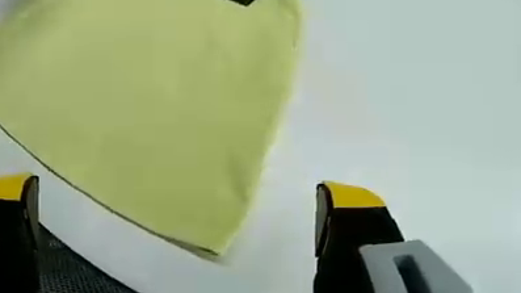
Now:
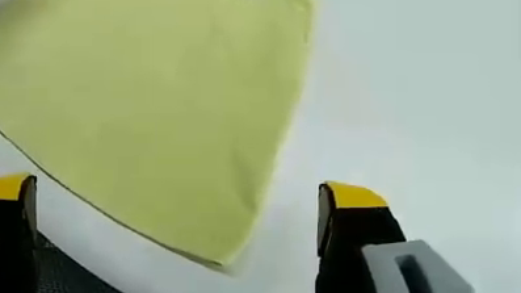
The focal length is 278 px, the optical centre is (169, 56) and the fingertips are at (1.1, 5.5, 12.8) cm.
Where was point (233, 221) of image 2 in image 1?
[226, 214]
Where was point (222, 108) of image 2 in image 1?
[216, 112]
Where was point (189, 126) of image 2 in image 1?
[185, 129]
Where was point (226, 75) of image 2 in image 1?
[219, 81]
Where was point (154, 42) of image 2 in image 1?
[153, 51]
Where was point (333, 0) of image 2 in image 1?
[324, 9]
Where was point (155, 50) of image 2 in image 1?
[154, 58]
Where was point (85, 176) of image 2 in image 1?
[88, 173]
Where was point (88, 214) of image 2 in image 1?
[90, 208]
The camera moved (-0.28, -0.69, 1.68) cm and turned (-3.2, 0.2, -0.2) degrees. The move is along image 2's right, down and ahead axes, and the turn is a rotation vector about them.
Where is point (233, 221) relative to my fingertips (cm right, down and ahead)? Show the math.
Match in image 1: (226, 214)
Lens distortion: too large to triangulate
Depth ≈ 13.5 cm
Right of the camera ≈ 3.6 cm
Down from the camera ≈ 9.3 cm
Offset = (right, down, depth) − fingertips = (3.6, 9.3, 13.5) − (1.1, 5.5, 12.8) = (2.5, 3.8, 0.7) cm
Would closing now pinch that exact spot? no
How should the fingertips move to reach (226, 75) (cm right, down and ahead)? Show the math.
Match in image 1: (219, 81)
Lens distortion: small
Corrected for the turn = (219, 81) rotated by (3.2, -0.2, 0.2) degrees = (218, 66)
Parallax in y = 66 − 75 = -9 px, too small to triangulate
Depth ≈ 19.4 cm
Right of the camera = (x − centre x) × depth / focal length = (226 − 169) × 19.4 / 278 = 4.0 cm
Down from the camera = (y − centre y) × depth / focal length = (75 − 56) × 19.4 / 278 = 1.3 cm
Offset = (right, down, depth) − fingertips = (4.0, 1.3, 19.4) − (1.1, 5.5, 12.8) = (2.9, -4.2, 6.6) cm
Would closing now pinch that exact spot? no
